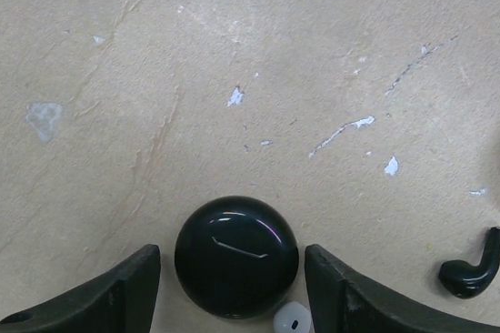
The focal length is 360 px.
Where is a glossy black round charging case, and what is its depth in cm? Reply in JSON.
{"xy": [237, 257], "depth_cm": 13.4}
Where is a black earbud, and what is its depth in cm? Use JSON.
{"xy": [470, 272], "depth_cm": 13.8}
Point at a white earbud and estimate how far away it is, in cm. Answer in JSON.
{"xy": [296, 330], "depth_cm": 14.5}
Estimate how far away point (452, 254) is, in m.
0.148
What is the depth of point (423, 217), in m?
0.148
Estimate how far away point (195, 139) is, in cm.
15.3
